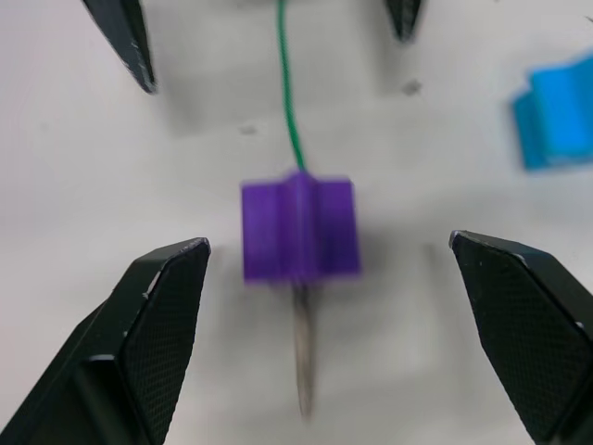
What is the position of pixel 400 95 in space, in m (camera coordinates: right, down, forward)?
(0.037, -0.044, 0.128)

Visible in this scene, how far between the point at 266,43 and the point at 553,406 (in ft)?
0.434

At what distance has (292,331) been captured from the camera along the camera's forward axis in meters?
0.108

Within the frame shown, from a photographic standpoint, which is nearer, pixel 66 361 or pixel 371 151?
pixel 66 361

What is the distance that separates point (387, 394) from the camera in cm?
10.2

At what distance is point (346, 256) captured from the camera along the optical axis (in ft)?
0.323

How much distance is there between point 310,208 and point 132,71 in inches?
2.42

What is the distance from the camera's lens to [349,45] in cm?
13.2

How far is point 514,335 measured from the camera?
0.074 metres

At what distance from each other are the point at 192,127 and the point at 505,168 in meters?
0.108

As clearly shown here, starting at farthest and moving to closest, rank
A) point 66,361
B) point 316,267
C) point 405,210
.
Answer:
point 405,210, point 316,267, point 66,361

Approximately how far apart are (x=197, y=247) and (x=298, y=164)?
0.152ft

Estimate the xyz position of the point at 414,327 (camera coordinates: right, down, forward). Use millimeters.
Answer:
(35, 32, 106)

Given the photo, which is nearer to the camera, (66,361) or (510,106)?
(66,361)

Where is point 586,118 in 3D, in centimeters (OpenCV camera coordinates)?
(8.3, -2.9, 10.2)

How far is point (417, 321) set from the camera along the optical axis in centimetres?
10.7

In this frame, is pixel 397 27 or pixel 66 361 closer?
pixel 66 361

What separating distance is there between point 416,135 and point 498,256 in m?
0.060

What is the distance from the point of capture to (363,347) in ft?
0.351

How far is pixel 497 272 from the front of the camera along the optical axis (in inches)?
3.09

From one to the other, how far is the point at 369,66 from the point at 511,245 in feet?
0.268

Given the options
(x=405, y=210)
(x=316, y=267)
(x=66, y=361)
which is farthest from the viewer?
(x=405, y=210)

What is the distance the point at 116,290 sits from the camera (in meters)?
0.067
